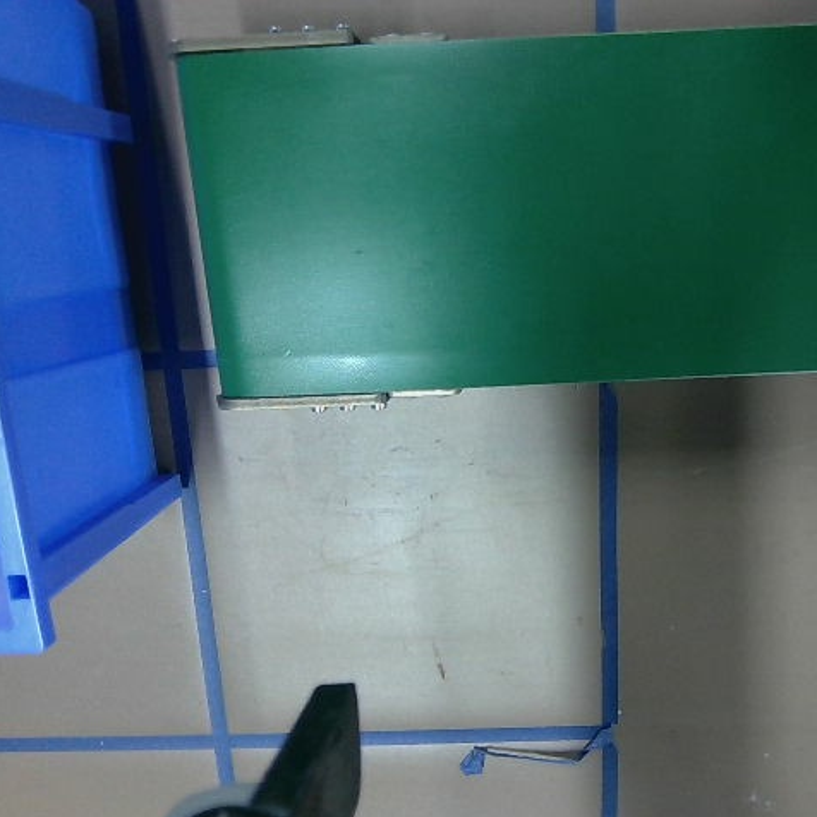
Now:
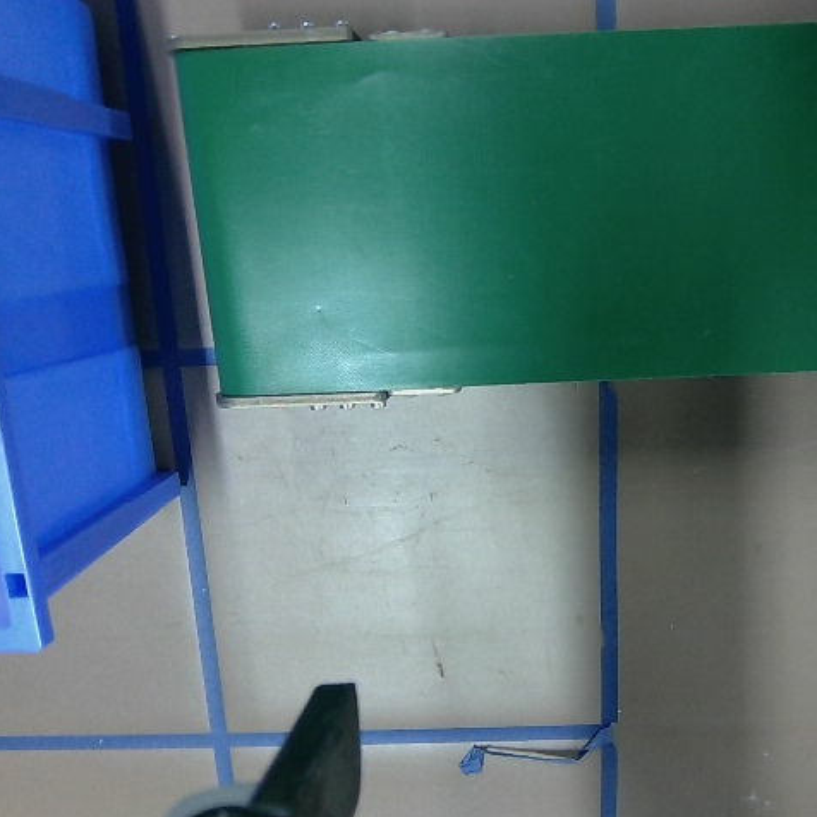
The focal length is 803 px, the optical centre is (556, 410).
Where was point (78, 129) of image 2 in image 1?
[78, 132]
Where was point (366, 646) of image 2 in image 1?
[367, 647]
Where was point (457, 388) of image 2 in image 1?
[457, 390]
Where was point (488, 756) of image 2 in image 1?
[489, 756]
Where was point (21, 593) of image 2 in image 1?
[23, 594]
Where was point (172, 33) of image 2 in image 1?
[173, 37]
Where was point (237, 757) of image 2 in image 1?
[238, 758]
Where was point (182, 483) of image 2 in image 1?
[183, 484]
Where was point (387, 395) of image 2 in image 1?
[387, 397]
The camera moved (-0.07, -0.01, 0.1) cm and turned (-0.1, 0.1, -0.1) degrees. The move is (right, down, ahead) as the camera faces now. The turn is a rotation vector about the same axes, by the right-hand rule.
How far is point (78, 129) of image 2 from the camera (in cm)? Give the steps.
Match in image 1: (78, 132)
Lens distortion: small
Corrected for the turn = (78, 132) rotated by (0.1, -0.1, 0.1) degrees = (76, 129)
Shift in x = 76 - 78 = -2 px, too small to triangulate
Estimated depth ≈ 37.0 cm
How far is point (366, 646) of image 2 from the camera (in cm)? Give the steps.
Match in image 1: (367, 647)
Lens distortion: small
Corrected for the turn = (367, 647) rotated by (0.1, -0.1, 0.1) degrees = (365, 645)
Shift in x = 365 - 366 = -1 px, too small to triangulate
Estimated depth ≈ 48.5 cm
